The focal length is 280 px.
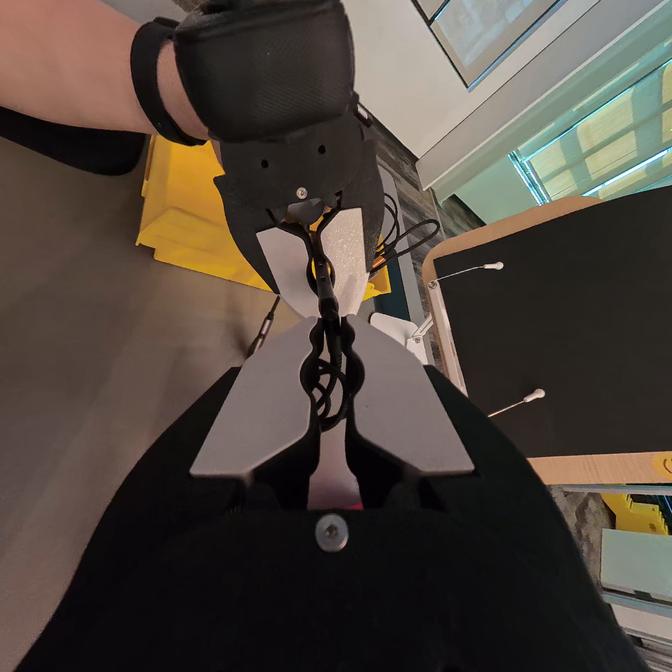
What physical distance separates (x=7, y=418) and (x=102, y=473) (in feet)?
0.244

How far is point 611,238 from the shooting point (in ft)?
1.134

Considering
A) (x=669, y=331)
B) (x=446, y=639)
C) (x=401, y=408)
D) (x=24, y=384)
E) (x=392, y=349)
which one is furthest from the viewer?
(x=669, y=331)

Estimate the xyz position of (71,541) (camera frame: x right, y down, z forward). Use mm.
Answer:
(-190, 149, 203)

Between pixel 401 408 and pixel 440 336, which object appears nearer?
pixel 401 408

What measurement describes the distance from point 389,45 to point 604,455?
3162mm

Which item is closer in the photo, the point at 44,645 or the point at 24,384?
the point at 44,645

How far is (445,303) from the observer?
409 millimetres

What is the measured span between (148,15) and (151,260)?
1.286 ft

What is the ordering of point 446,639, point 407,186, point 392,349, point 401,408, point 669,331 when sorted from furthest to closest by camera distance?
point 407,186
point 669,331
point 392,349
point 401,408
point 446,639

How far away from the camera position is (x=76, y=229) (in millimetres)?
266

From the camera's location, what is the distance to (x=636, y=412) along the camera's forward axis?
0.974 feet

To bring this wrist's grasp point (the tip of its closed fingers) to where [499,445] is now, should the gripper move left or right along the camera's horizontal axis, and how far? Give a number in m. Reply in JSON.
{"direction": "right", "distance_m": 0.042}

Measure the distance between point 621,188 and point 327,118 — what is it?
21.133 ft

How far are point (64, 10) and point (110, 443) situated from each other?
307mm

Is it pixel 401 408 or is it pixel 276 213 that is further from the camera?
pixel 276 213

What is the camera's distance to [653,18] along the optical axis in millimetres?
2139

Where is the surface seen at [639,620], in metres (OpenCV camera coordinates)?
(2.748, 2.568, 2.549)

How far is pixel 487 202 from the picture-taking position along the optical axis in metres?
4.133

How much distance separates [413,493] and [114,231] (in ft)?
1.180

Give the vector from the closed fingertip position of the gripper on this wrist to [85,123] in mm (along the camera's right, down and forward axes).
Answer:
(-201, -165, 83)

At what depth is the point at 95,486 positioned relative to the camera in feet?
0.722

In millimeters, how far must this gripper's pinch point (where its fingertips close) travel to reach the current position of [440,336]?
287

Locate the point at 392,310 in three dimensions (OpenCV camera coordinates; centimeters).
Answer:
(11.5, -5.2, 57.9)

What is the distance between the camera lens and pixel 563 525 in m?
0.055

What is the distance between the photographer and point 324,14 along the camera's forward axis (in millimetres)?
62

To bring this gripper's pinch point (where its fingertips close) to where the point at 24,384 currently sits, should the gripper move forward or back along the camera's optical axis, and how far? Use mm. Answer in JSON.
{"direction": "forward", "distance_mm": 67}
